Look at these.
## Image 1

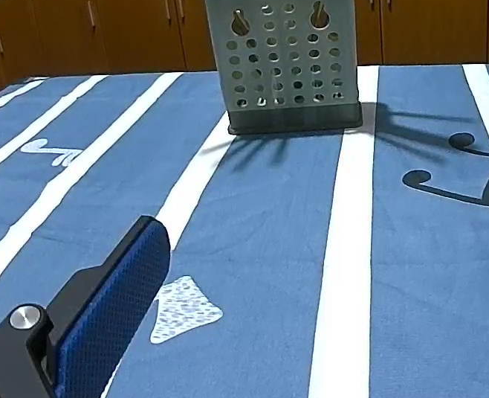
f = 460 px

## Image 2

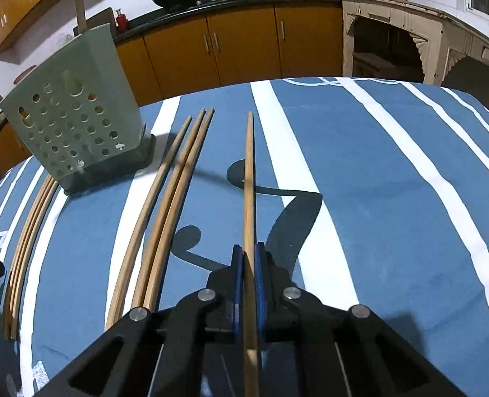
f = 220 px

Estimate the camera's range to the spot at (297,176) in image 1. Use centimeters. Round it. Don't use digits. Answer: Thirty-six centimetres.
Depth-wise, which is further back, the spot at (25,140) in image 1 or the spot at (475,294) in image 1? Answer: The spot at (25,140) in image 1.
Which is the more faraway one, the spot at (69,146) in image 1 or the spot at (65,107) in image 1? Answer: The spot at (65,107) in image 1.
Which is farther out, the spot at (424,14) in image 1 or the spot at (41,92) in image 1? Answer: The spot at (424,14) in image 1.
